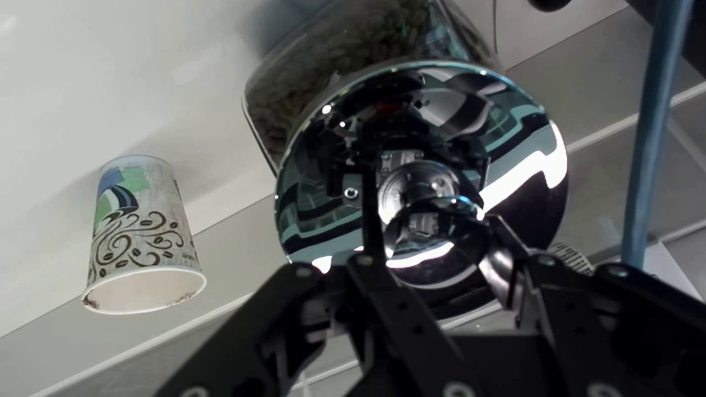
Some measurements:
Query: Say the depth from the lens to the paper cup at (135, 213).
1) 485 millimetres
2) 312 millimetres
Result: 2
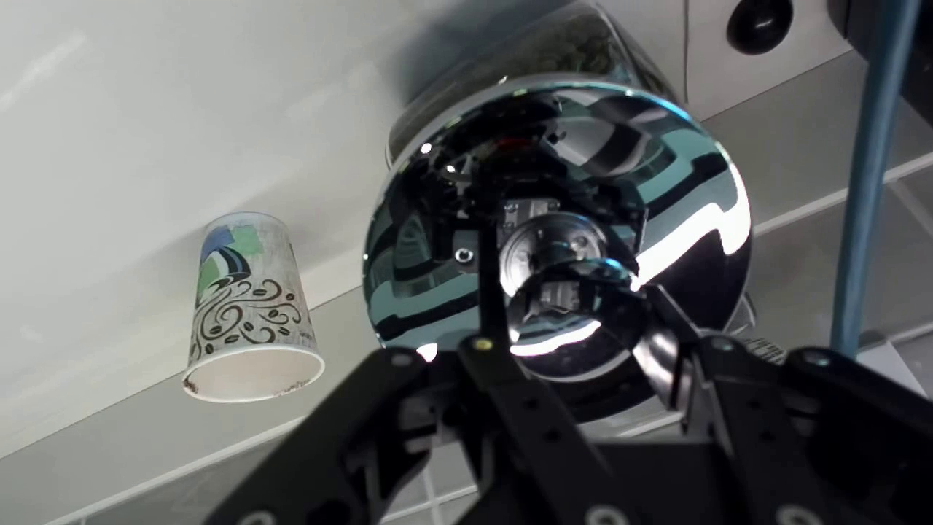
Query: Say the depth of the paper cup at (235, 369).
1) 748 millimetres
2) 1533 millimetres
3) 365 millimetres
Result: 3
